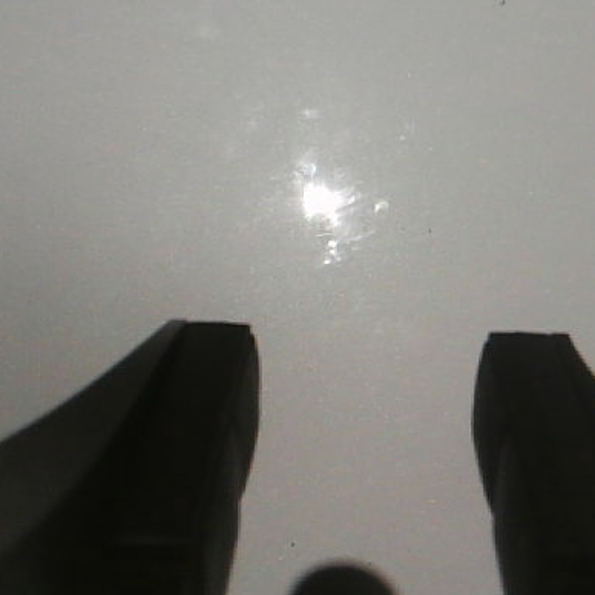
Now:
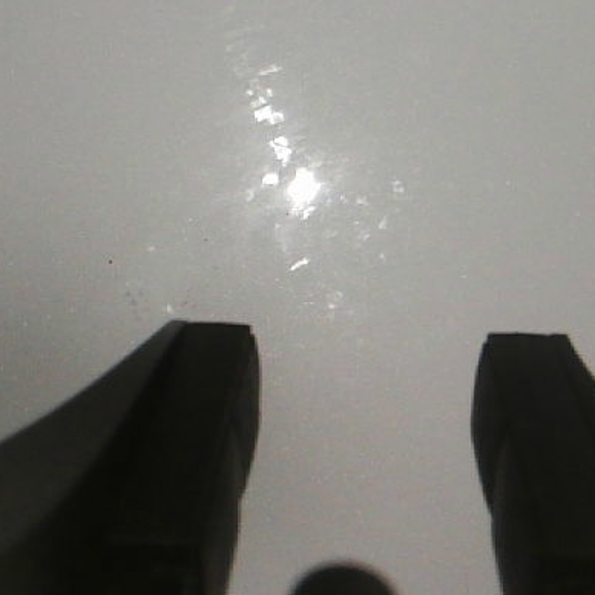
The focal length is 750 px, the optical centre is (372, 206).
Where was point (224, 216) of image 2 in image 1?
hidden
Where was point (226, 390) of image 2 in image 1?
on the gripper
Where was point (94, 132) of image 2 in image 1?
hidden
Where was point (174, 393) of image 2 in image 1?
on the gripper
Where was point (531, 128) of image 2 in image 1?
hidden
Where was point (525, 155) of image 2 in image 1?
hidden
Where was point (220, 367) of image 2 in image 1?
on the gripper
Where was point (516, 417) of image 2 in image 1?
on the gripper
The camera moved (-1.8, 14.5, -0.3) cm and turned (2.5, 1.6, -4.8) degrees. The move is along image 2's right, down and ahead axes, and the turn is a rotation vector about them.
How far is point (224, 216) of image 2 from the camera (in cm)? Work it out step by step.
Match in image 1: hidden, so can't triangulate
Depth by eye ≈ 31.1 cm
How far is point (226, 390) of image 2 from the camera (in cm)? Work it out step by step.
Match in image 1: it moves with the camera, so can't triangulate
Depth by eye ≈ 9.9 cm
